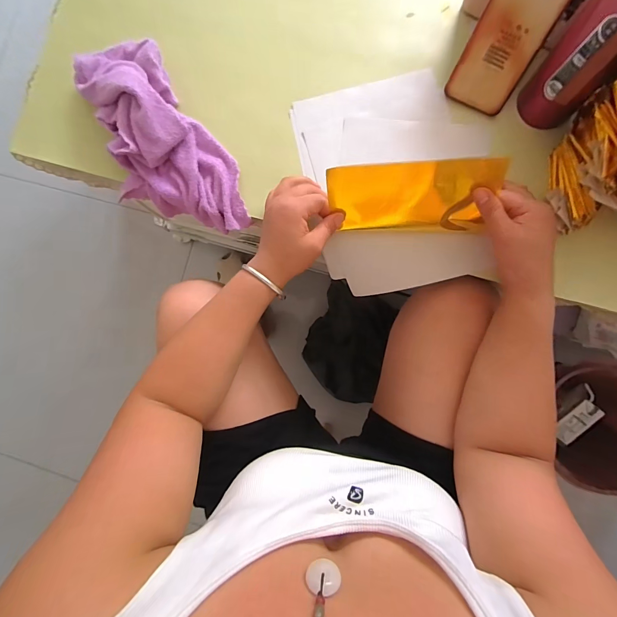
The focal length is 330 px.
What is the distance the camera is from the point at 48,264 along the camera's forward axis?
105.9 cm

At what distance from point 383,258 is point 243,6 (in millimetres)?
418

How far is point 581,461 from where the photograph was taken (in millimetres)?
658

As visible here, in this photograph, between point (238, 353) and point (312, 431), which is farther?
point (312, 431)

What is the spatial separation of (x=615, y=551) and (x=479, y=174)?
3.936ft

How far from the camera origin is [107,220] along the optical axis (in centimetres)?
126.9

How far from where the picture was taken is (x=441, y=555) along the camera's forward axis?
25.3cm

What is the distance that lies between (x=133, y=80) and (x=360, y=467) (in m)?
0.523

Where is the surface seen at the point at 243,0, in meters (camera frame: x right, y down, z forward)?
(-0.093, -0.444, 0.479)

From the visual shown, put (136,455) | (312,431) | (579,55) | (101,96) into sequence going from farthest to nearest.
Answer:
(312,431) > (101,96) > (579,55) > (136,455)

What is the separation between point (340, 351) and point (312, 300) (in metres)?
0.624

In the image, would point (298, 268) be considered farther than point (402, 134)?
No

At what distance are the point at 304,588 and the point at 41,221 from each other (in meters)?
1.216

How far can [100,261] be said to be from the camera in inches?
50.05

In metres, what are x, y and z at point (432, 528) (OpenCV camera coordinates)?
(0.108, 0.191, 0.290)

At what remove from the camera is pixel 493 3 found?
36.8 centimetres

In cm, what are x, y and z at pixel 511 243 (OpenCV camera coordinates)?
(21.6, -6.9, 35.3)

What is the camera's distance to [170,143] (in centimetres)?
43.4

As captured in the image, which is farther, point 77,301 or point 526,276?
point 77,301

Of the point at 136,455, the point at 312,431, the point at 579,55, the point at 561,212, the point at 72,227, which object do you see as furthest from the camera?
the point at 72,227

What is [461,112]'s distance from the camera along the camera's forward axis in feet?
1.419

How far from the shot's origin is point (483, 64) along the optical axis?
39.9 cm

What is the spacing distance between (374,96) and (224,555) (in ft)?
1.715
